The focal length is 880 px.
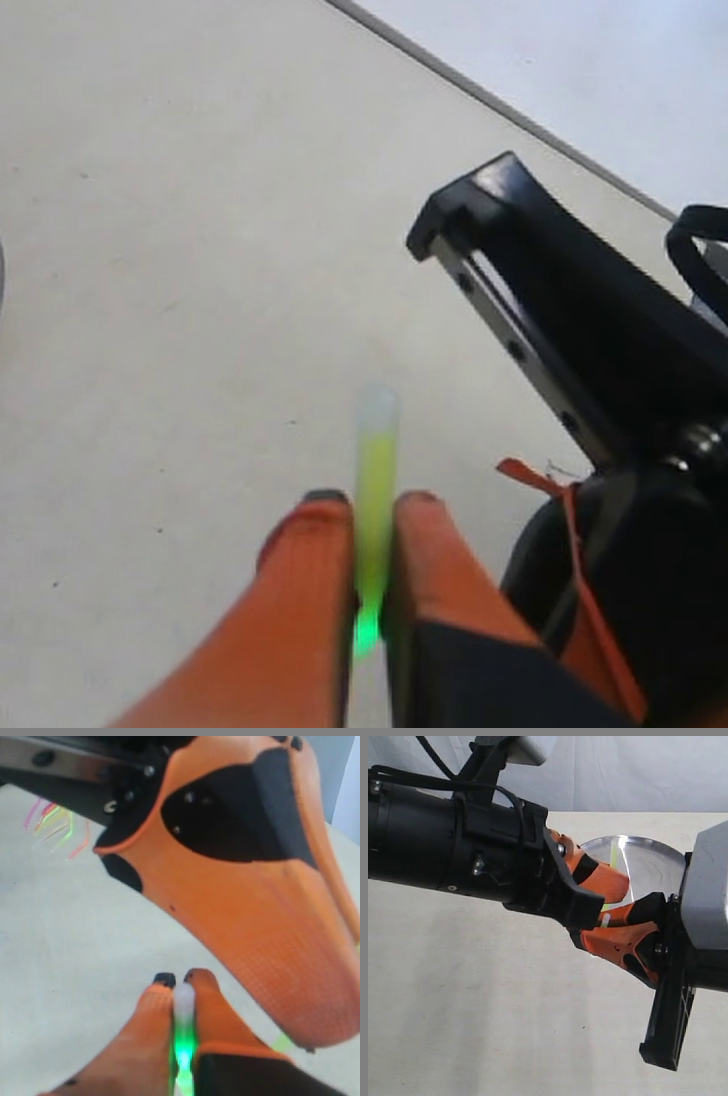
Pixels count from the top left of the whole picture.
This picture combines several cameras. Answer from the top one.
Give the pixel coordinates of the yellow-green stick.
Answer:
[373,470]

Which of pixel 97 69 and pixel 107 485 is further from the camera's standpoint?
pixel 97 69

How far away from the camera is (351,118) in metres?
0.65

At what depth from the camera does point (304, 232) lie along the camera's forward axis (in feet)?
1.84

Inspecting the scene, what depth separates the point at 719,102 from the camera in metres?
0.85

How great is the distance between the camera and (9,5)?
0.58 meters

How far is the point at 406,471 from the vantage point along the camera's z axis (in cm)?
47.7

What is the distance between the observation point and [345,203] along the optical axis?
23.26 inches

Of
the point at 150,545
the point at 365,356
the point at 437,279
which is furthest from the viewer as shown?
the point at 437,279

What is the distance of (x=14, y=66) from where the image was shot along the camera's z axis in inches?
21.76

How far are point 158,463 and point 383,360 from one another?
153 mm

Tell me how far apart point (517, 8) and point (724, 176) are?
0.24 m

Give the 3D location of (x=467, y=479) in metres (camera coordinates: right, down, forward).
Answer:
(0.057, 0.063, 0.489)

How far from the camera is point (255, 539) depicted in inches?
16.58

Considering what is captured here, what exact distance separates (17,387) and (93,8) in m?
0.33

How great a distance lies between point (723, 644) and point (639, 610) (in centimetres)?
1.6

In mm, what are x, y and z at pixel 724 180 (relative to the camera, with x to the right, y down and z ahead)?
(316, -161, 767)

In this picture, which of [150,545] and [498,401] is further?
[498,401]
